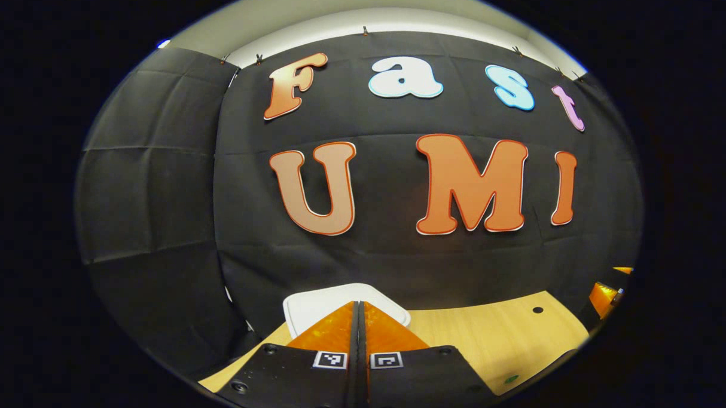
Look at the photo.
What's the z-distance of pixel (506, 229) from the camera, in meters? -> 0.486
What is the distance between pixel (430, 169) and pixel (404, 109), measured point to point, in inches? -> 8.9
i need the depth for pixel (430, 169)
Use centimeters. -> 51.0
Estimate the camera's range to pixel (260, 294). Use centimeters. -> 67.6
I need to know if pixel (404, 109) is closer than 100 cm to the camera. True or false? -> true
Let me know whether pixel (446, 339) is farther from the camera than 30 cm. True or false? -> true
